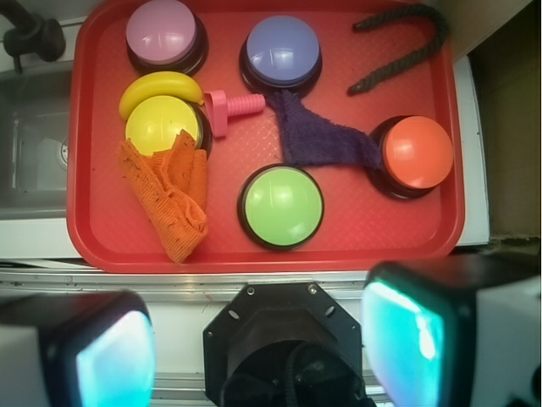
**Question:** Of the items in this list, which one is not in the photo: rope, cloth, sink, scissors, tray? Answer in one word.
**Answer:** Scissors

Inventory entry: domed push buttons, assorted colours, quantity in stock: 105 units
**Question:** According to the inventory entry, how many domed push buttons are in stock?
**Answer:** 105 units

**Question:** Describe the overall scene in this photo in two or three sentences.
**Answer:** A red tray holds five round domed buttons in different colours, along with a yellow banana, a pink bolt-shaped piece, a dark rope, and orange and purple cloths. The tray sits on a light surface next to a grey sink. Dark gripper parts with glowing blue-green faces are visible along the bottom edge.

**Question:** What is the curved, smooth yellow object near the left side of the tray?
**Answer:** It is a banana, probably a toy one.

**Question:** What's the camera depth reading for the pink screw at x=233, y=109?
**Answer:** 27.2 centimeters

